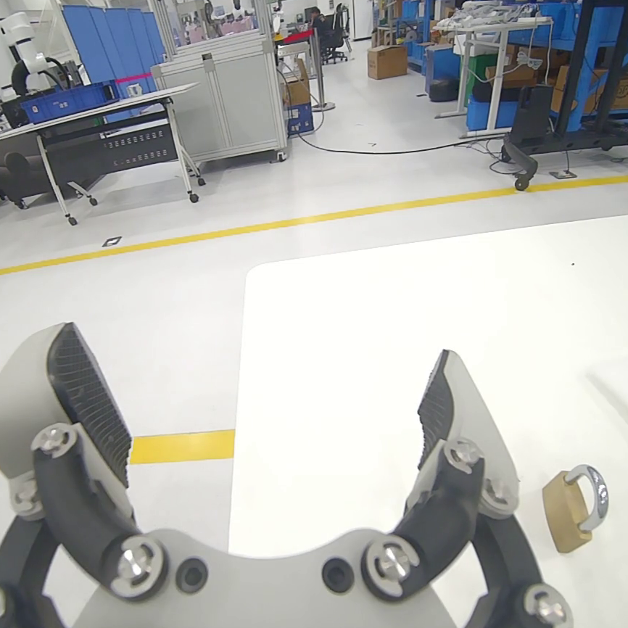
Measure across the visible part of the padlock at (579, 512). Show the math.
True size ~ 4.3 cm
Opposite edges: (566, 471), (589, 541)
Size in pixels = sqrt((589 - 566)**2 + (541 - 471)**2) = 74 px
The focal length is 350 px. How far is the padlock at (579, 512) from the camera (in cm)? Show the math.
Distance = focal length * true size / size in pixels = 350 * 4.3 / 74 = 20.3 cm
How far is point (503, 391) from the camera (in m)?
0.312
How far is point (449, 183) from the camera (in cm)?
219.2
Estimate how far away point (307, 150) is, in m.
3.062
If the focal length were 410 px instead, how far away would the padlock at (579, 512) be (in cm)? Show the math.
Distance = focal length * true size / size in pixels = 410 * 4.3 / 74 = 23.8 cm
